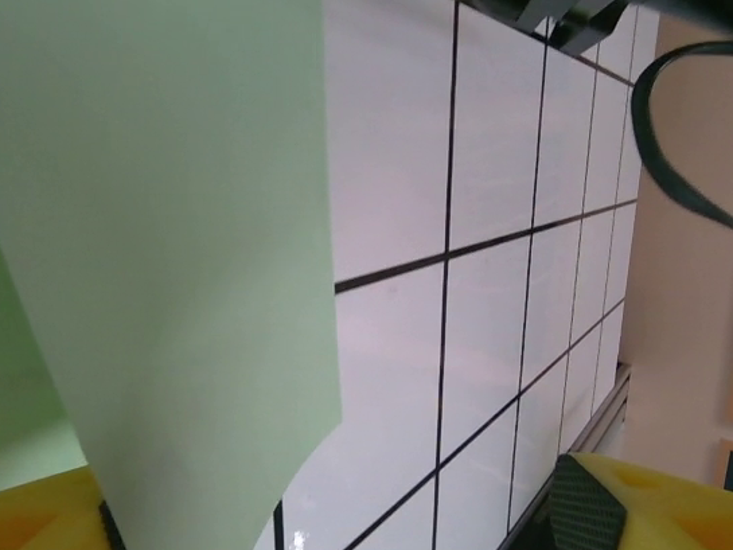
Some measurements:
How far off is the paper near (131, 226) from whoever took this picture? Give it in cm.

About 11.0 cm

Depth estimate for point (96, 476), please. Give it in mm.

About 80 mm

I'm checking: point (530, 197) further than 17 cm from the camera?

Yes

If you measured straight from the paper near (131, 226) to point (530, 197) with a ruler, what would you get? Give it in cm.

About 23.1 cm

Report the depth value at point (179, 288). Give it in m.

About 0.121 m

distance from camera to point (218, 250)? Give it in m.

About 0.129 m

